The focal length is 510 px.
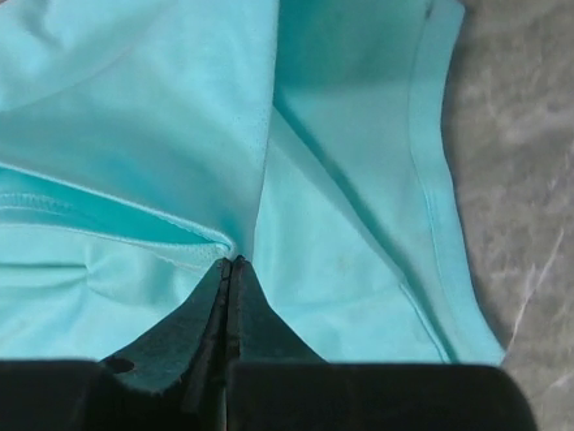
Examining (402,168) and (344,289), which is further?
(344,289)

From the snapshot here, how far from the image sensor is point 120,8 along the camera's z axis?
25.9cm

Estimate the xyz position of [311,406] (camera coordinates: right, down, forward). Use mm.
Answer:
(2, 12, 33)

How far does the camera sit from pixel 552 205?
244 millimetres

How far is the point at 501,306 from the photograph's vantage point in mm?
266

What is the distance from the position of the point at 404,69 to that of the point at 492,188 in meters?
0.07

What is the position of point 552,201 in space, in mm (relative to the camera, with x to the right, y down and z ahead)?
(122, -7, 244)

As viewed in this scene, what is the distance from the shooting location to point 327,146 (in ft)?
0.85

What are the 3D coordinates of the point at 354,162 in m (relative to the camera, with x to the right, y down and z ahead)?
(0.033, -0.027, 0.259)

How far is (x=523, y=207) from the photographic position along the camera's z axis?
0.25 metres

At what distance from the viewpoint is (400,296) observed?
0.28 m

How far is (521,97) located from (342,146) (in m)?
0.08

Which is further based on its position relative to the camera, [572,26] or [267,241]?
[267,241]

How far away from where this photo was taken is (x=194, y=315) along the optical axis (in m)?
0.10

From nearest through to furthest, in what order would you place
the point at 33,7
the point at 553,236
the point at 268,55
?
the point at 268,55, the point at 553,236, the point at 33,7

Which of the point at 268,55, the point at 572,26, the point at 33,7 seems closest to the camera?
the point at 268,55

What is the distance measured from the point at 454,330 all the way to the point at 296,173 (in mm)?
117

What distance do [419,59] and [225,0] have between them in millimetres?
96

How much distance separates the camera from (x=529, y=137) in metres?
0.24

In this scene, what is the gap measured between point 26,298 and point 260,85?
0.26 metres

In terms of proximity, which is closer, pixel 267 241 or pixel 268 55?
pixel 268 55

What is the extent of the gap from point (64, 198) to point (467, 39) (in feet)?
0.59

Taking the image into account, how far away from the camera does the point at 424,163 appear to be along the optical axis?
25.1cm
